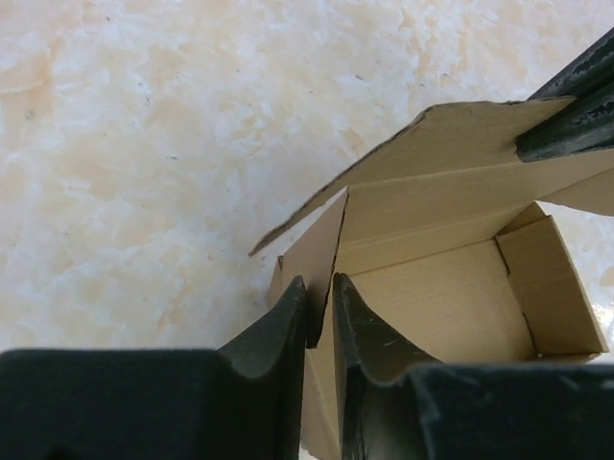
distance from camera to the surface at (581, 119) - 9.8 cm
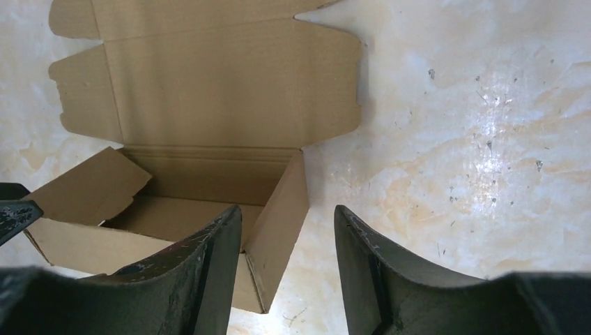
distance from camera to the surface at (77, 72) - 27.4 cm
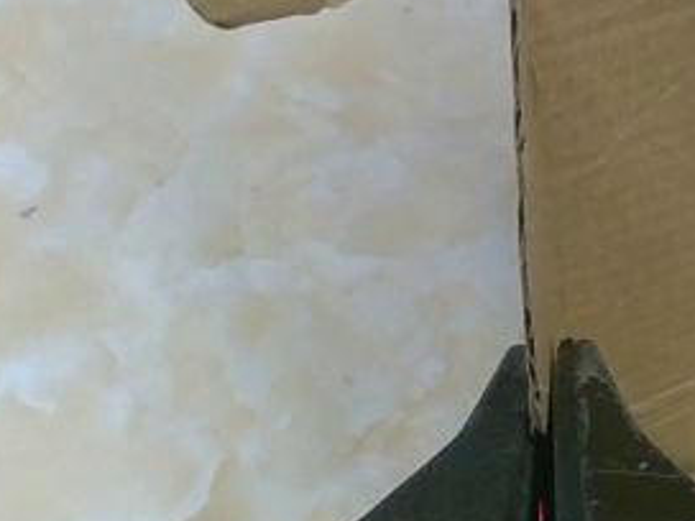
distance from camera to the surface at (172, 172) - 29.2 cm
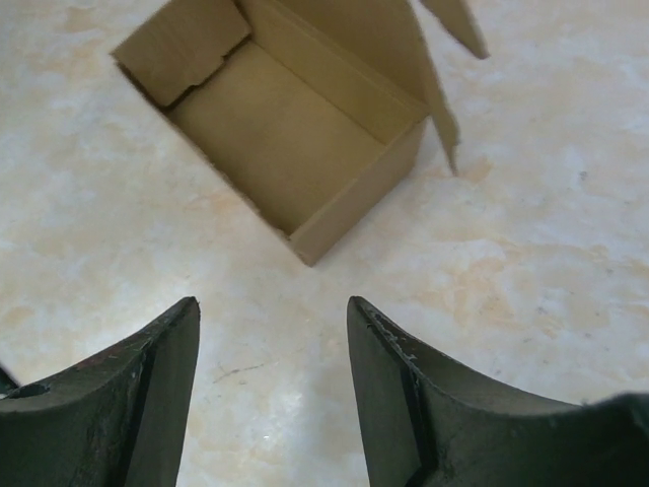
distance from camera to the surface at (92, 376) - 7.7 cm
